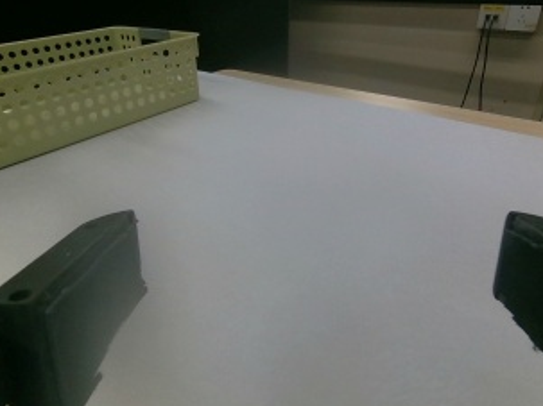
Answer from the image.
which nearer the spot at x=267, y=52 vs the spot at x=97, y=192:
the spot at x=97, y=192
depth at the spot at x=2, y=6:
71.7 cm
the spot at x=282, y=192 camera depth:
30.9 cm
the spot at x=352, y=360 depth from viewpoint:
18.0 cm
